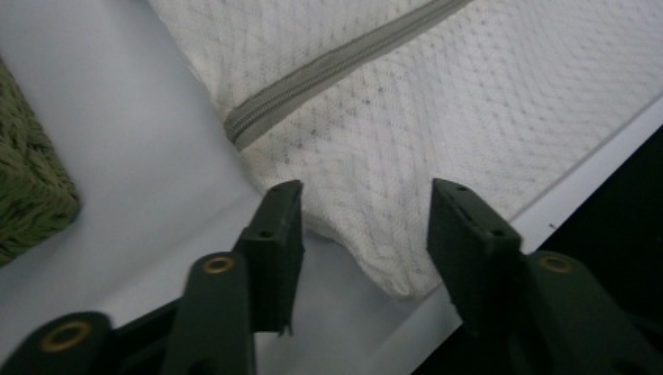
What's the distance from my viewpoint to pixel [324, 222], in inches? Estimated at 4.4 inches.
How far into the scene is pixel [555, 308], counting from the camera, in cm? I'd estimate 5.3 centimetres.
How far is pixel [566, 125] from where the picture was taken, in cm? 13.1 centimetres from the camera.
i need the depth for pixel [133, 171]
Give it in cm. 12.3 centimetres or so.
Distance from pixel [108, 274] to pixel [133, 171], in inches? Roughly 1.5 inches in a straight line.
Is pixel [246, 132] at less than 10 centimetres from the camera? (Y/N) N
